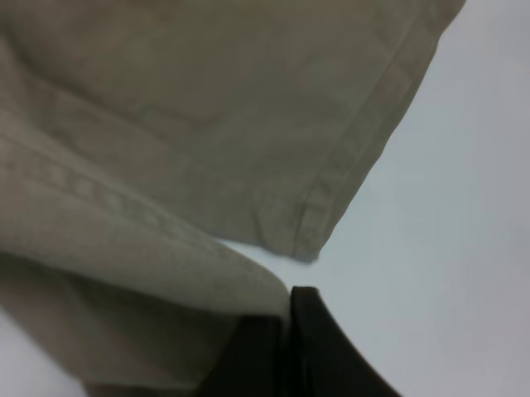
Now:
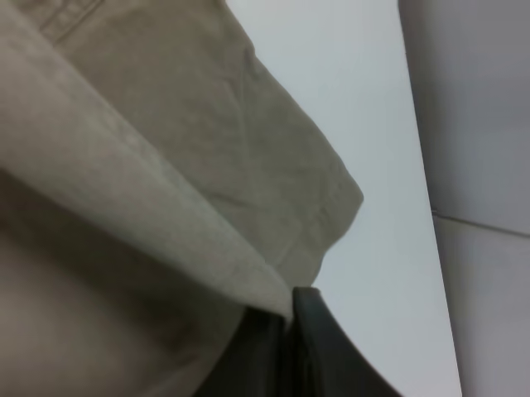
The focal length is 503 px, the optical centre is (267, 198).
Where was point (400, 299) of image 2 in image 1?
[502, 83]
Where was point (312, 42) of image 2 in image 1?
out of view
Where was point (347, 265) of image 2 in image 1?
[454, 46]
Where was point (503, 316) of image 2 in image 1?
out of view
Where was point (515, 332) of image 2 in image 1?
out of view
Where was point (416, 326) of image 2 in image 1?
[517, 109]
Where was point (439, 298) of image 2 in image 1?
out of view
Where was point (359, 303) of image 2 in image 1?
[465, 84]
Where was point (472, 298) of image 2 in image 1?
out of view
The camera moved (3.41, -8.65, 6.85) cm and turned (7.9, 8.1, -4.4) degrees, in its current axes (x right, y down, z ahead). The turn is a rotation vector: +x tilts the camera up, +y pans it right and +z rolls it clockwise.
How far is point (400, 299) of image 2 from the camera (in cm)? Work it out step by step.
Same point in image 1: (502, 83)
Lens distortion: small
With the camera's turn undone = (502, 83) rotated by (-7.9, -8.1, 4.4) degrees = (422, 173)
Shift in y = 173 - 299 = -126 px
Pixels from centre = 173 - 198 = -25 px
Depth = (focal length * move down - pixels from centre * move ahead) / shift = (503 * (-8.65) - (-25) * 6.85) / (-126) = (-4350.95 - (-171.25)) / (-126) = -4179.7 / (-126) = 33.2 cm
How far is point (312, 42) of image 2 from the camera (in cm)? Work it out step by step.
Same point in image 1: out of view, so can't triangulate
Depth: about 26.9 cm
